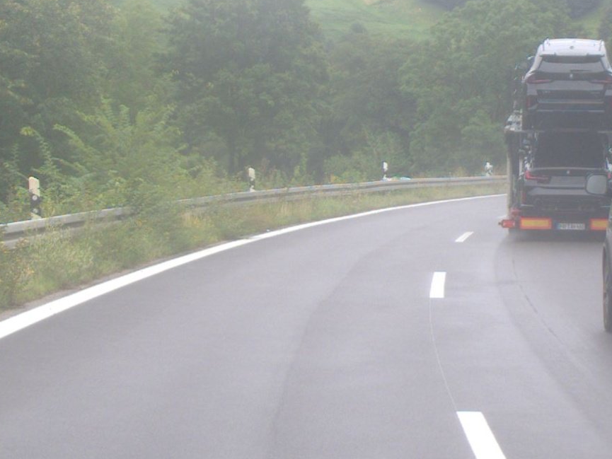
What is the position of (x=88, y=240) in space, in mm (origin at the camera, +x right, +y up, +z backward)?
(-2460, -125, -27461)

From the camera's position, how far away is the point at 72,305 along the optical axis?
23.0 meters

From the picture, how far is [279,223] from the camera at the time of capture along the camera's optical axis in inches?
1842

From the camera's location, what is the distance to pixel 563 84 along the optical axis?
43.7m

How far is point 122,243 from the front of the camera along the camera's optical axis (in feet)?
96.8

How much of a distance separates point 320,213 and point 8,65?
329 inches

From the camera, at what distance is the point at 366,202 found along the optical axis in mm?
64136

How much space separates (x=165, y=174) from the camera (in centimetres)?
3752

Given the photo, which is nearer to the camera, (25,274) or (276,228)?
(25,274)

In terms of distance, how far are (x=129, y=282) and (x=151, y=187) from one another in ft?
34.6

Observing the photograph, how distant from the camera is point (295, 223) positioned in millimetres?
47698

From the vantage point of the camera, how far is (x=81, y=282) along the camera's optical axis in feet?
88.4

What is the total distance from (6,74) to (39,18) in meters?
1.53

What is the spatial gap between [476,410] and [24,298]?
10144 mm

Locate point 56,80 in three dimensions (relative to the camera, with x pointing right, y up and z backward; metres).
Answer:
(-5.70, 3.37, -55.23)

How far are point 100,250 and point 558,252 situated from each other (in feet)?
56.2

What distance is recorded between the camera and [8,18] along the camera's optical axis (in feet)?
179

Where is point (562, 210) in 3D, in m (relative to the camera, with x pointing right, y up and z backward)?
(4.65, 0.35, -43.85)

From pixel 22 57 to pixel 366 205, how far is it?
34.3ft
